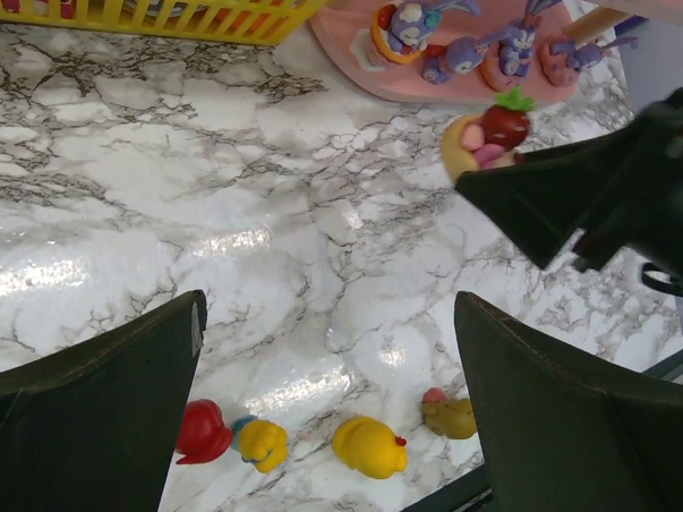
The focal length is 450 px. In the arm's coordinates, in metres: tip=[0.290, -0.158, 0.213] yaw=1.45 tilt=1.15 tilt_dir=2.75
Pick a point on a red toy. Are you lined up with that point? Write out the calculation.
Red toy: at (204, 437)
Going straight down, the gripper lands at: (197, 320)
Gap right in the image ≈ -0.001 m
Gap up in the image ≈ -0.071 m
Image right, in the arm's axes = (cos(yaw), sin(yaw)) = (cos(1.45), sin(1.45)) = (0.121, 0.993)
Image up, in the arm's axes = (-sin(yaw), cos(yaw)) = (-0.993, 0.121)
Move = gap right × image right + gap up × image up = -0.001 × (0.121, 0.993) + (-0.071) × (-0.993, 0.121) = (0.070, -0.010) m
Goal = tip + move = (0.290, -0.158) + (0.070, -0.010) = (0.360, -0.168) m
Distance to move = √(0.070² + (-0.010)²) = 0.071 m
Lined up (within 0.02 m)? 0.071 ≥ 0.02, so no
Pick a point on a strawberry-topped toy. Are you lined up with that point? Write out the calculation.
Strawberry-topped toy: at (478, 143)
Going straight down, the gripper lands at: (197, 320)
Gap right in the image ≈ 0.088 m
Gap up in the image ≈ 0.080 m
Image right, in the arm's axes = (cos(yaw), sin(yaw)) = (cos(1.45), sin(1.45)) = (0.121, 0.993)
Image up, in the arm's axes = (-sin(yaw), cos(yaw)) = (-0.993, 0.121)
Move = gap right × image right + gap up × image up = 0.088 × (0.121, 0.993) + 0.080 × (-0.993, 0.121) = (-0.069, 0.097) m
Goal = tip + move = (0.290, -0.158) + (-0.069, 0.097) = (0.221, -0.061) m
Distance to move = √((-0.069)² + 0.097²) = 0.119 m
Lined up (within 0.02 m)? 0.119 ≥ 0.02, so no
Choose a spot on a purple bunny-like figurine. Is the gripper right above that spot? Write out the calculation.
Purple bunny-like figurine: at (455, 58)
Going straight down, the gripper lands at: (197, 320)
Gap right in the image ≈ 0.191 m
Gap up in the image ≈ 0.230 m
Image right, in the arm's axes = (cos(yaw), sin(yaw)) = (cos(1.45), sin(1.45)) = (0.121, 0.993)
Image up, in the arm's axes = (-sin(yaw), cos(yaw)) = (-0.993, 0.121)
Move = gap right × image right + gap up × image up = 0.191 × (0.121, 0.993) + 0.230 × (-0.993, 0.121) = (-0.205, 0.217) m
Goal = tip + move = (0.290, -0.158) + (-0.205, 0.217) = (0.085, 0.059) m
Distance to move = √((-0.205)² + 0.217²) = 0.299 m
Lined up (within 0.02 m)? 0.299 ≥ 0.02, so no
